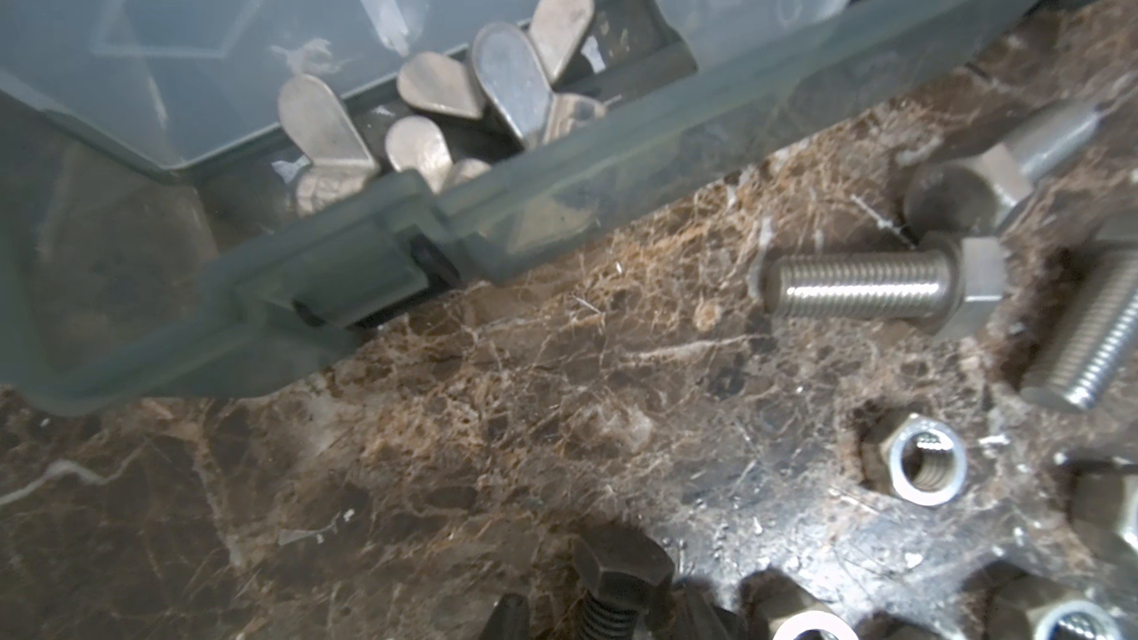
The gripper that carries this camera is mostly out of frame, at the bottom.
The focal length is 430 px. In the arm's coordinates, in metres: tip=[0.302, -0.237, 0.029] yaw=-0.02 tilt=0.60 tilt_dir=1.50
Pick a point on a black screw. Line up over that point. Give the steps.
Black screw: at (624, 565)
Going straight down, the gripper lands at: (600, 611)
Error right in the image: about 0.006 m
Error up in the image: about 0.011 m
Image right, in the arm's axes = (cos(yaw), sin(yaw)) = (cos(-0.02), sin(-0.02)) = (1.000, -0.020)
Image up, in the arm's axes = (-sin(yaw), cos(yaw)) = (0.020, 1.000)
Move = error right * image right + error up * image up = 0.006 * (1.000, -0.020) + 0.011 * (0.020, 1.000) = (0.006, 0.011) m
New position = tip + move = (0.302, -0.237) + (0.006, 0.011) = (0.308, -0.226) m
Length of the move = sqrt(0.006^2 + 0.011^2) = 0.013 m
Lined up before moving (within 0.02 m)? 0.013 < 0.02, so yes
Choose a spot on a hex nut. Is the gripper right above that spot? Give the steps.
Hex nut: at (1053, 634)
Going straight down, the gripper lands at: (600, 611)
Error right in the image: about 0.121 m
Error up in the image: about -0.012 m
Image right, in the arm's axes = (cos(yaw), sin(yaw)) = (cos(-0.02), sin(-0.02)) = (1.000, -0.020)
Image up, in the arm's axes = (-sin(yaw), cos(yaw)) = (0.020, 1.000)
Move = error right * image right + error up * image up = 0.121 * (1.000, -0.020) + (-0.012) * (0.020, 1.000) = (0.121, -0.014) m
New position = tip + move = (0.302, -0.237) + (0.121, -0.014) = (0.423, -0.251) m
Length of the move = sqrt(0.121^2 + (-0.014)^2) = 0.122 m
Lined up (within 0.02 m)? 0.122 >= 0.02, so no
